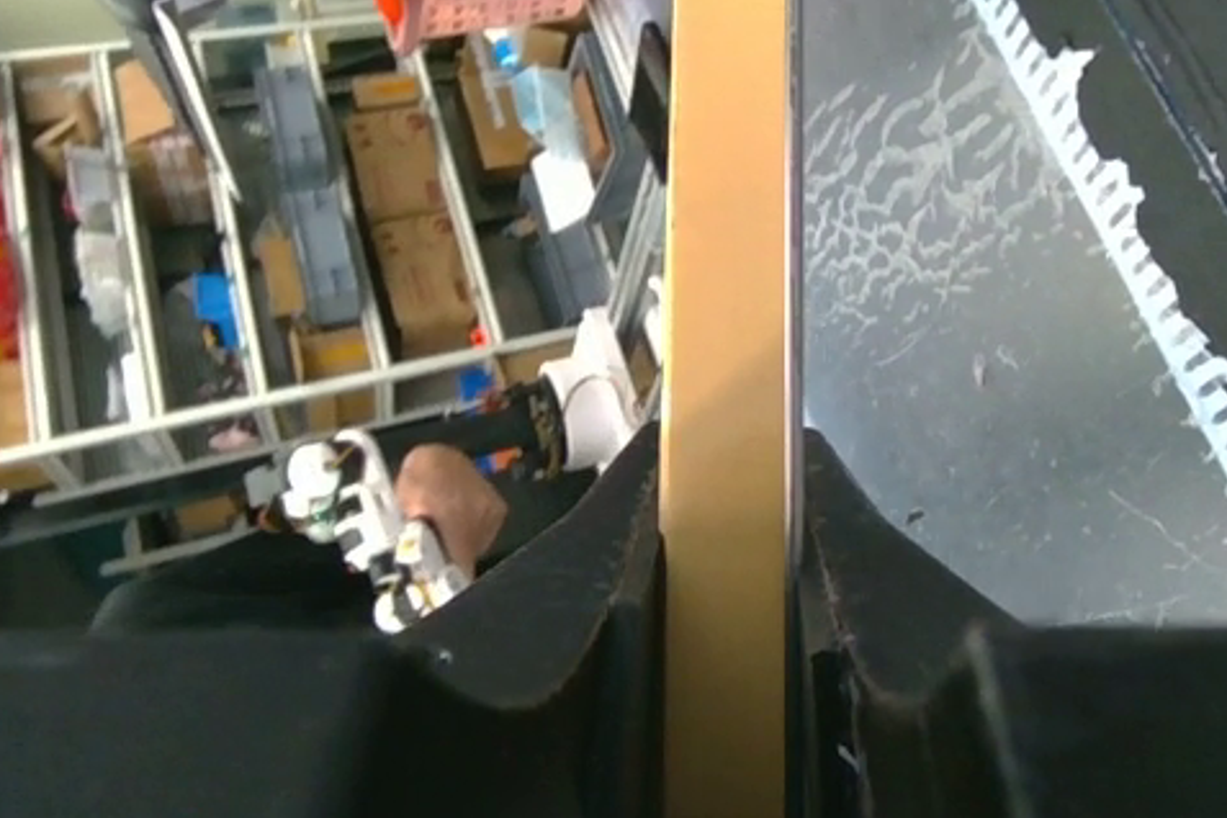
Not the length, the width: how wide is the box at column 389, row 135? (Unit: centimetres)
31.4 cm

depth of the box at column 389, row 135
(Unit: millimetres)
4153 mm

